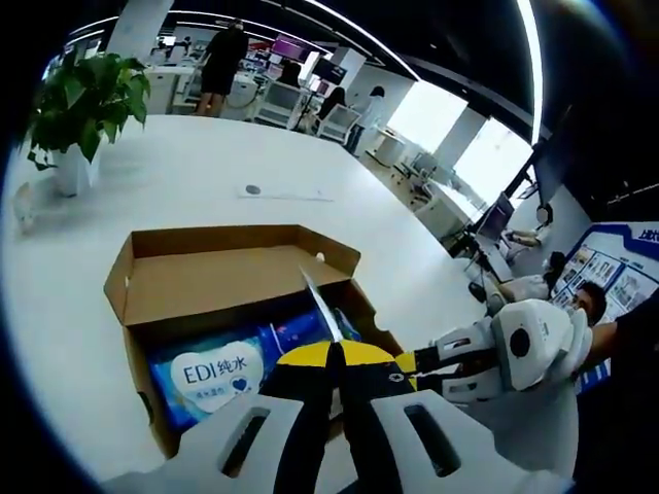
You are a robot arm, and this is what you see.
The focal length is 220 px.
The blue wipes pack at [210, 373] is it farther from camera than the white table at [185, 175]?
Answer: No.
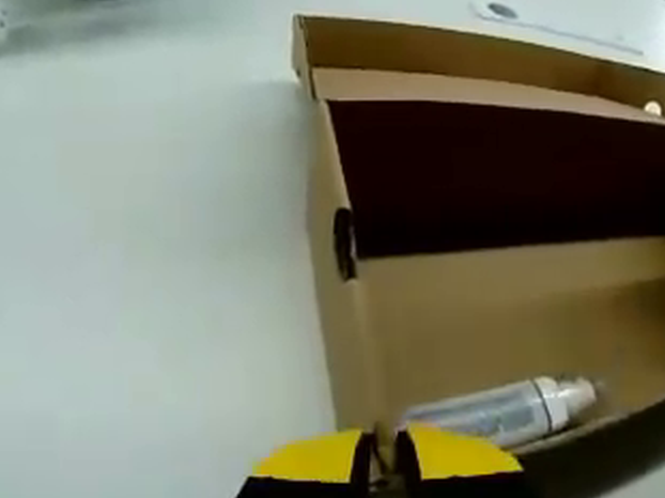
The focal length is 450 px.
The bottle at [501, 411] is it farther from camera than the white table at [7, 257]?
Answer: No.
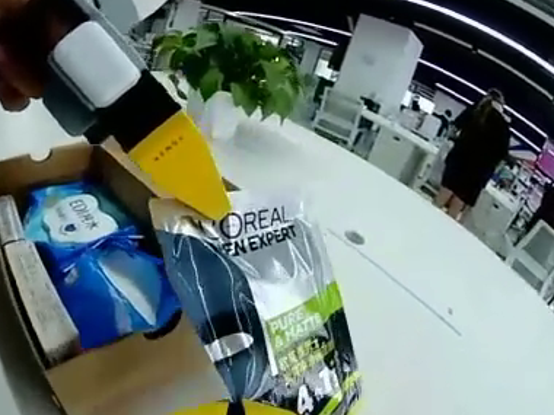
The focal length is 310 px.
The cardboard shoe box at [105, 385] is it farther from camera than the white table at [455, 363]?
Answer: No.
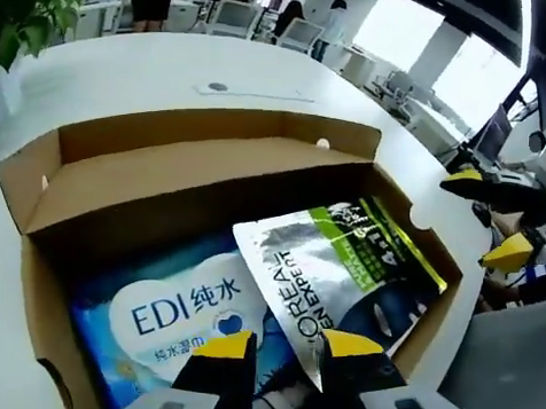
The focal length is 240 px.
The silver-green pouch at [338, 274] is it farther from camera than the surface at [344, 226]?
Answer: No.
